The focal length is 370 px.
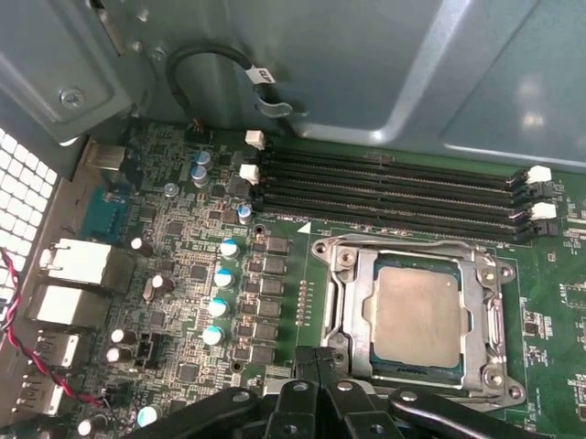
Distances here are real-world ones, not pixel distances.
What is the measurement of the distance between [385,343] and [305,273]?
0.049 meters

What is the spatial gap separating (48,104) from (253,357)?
0.417 ft

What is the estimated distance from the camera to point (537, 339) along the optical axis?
17.2 cm

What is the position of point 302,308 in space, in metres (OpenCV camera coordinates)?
(0.006, 0.041, 0.173)

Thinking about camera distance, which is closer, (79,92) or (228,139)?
(79,92)

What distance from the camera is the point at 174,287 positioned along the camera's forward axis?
0.175 meters

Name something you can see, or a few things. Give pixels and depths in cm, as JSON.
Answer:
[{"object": "cpu cover", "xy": [352, 297], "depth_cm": 17.0}, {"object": "green motherboard", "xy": [183, 265], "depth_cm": 17.9}]

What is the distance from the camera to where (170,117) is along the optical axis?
0.201m

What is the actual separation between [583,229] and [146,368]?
23.0cm

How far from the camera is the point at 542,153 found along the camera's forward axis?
19.4 centimetres

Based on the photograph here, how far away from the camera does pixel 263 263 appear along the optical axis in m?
0.175

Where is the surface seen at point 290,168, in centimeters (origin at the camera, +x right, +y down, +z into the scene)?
(0.0, -3.0, 19.6)

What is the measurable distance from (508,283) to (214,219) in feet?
0.499

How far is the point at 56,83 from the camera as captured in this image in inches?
4.88

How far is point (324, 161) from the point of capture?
20.0 cm

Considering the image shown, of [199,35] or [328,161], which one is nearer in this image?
[199,35]

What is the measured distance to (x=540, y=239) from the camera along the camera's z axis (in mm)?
189

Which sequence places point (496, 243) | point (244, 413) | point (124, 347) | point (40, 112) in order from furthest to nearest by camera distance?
point (496, 243) → point (124, 347) → point (40, 112) → point (244, 413)
